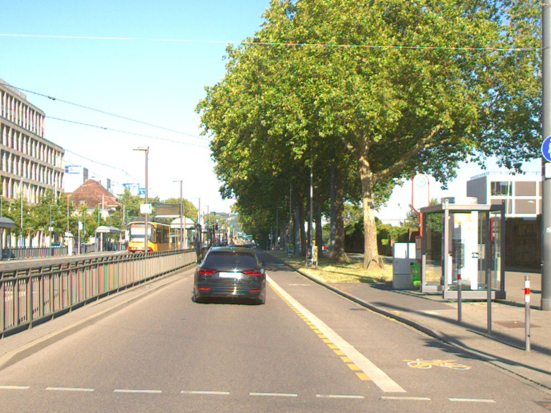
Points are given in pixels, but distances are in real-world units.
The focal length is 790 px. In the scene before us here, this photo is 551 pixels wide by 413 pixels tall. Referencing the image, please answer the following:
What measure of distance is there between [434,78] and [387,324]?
24.2 metres

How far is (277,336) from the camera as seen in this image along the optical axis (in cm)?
1315

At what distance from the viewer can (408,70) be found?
36323 millimetres

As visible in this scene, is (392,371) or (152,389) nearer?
(152,389)

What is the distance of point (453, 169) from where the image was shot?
5362 cm

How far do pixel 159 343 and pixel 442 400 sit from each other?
5.15m

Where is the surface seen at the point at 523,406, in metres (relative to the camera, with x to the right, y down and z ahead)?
(2.42, 1.87, 7.79)

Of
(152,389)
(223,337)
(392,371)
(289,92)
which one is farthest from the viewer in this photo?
(289,92)

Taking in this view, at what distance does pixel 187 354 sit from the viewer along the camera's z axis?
10730 mm

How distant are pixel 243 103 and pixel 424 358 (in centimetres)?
2603

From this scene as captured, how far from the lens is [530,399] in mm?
8171

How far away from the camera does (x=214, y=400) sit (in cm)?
764

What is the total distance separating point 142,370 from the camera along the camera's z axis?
365 inches

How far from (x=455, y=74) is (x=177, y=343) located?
24.8 metres

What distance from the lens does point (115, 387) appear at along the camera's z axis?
817cm

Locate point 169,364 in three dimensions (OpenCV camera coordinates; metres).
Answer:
(-1.32, 1.87, 9.81)

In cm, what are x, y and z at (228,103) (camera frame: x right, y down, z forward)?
(-221, -453, 3701)

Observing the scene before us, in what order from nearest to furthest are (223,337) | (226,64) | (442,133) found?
(223,337) → (442,133) → (226,64)

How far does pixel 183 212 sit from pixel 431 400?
38.6 metres

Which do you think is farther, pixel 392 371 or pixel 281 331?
pixel 281 331

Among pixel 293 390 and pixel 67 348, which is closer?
pixel 293 390

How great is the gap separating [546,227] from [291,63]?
15.8 meters

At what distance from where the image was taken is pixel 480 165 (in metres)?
46.0
